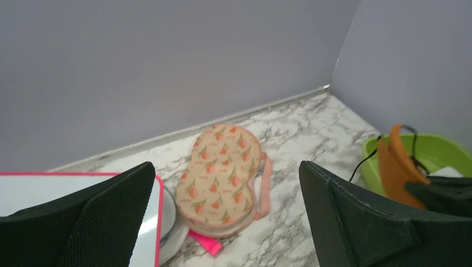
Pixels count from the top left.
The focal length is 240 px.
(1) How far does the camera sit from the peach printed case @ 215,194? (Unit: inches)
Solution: Somewhere near 21.8 inches.
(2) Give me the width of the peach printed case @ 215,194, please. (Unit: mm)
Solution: 218 millimetres
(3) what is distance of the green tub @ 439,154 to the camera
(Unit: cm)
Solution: The depth is 65.3 centimetres.
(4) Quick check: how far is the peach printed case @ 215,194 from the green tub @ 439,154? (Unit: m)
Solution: Around 0.618 metres.
